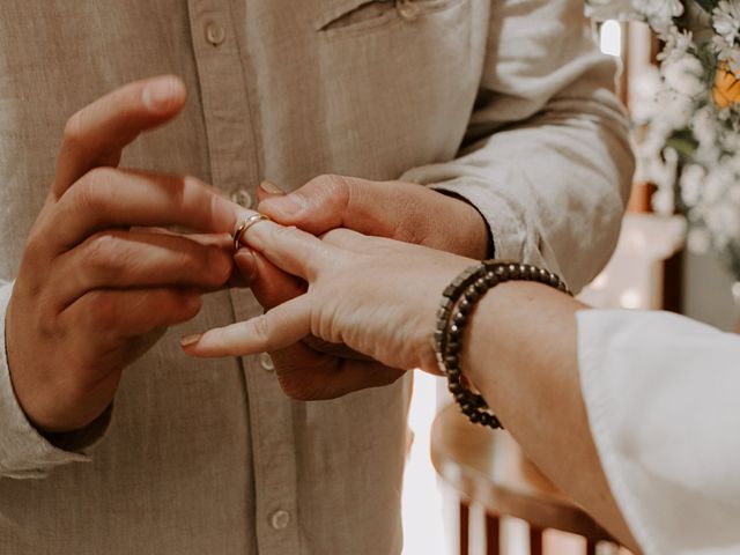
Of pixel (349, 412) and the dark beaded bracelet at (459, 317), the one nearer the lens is the dark beaded bracelet at (459, 317).
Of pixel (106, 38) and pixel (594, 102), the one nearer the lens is pixel (106, 38).
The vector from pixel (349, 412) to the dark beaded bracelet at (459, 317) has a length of 198 mm.
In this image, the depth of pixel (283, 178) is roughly 763 mm.
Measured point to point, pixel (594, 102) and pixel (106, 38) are 316 mm apart.
